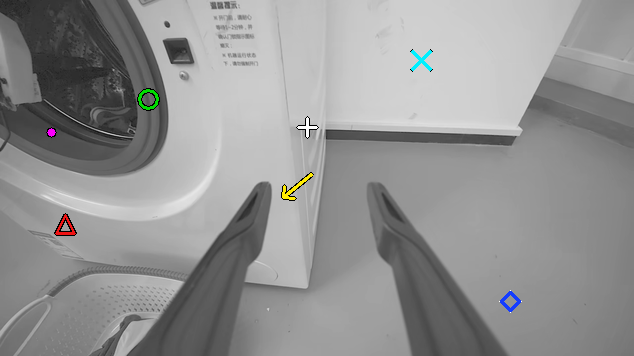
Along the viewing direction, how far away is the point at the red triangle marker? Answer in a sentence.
The depth is 43.2 centimetres.
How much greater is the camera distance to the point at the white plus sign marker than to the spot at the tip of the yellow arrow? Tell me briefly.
Around 5.4 centimetres, I think.
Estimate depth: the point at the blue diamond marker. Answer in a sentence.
I'd estimate 47.8 centimetres.
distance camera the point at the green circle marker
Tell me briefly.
Close to 25.3 centimetres.
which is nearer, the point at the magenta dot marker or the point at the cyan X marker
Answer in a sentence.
I'd say the point at the magenta dot marker.
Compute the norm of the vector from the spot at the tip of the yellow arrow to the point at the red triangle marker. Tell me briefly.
Roughly 44.7 centimetres.
